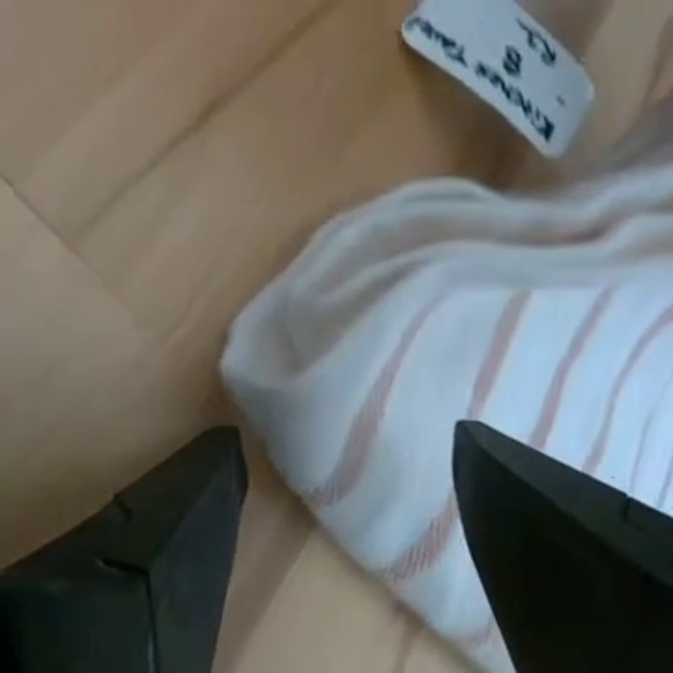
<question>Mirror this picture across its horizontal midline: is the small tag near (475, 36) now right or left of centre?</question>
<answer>right</answer>
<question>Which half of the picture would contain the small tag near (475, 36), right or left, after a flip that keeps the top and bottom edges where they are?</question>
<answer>left</answer>
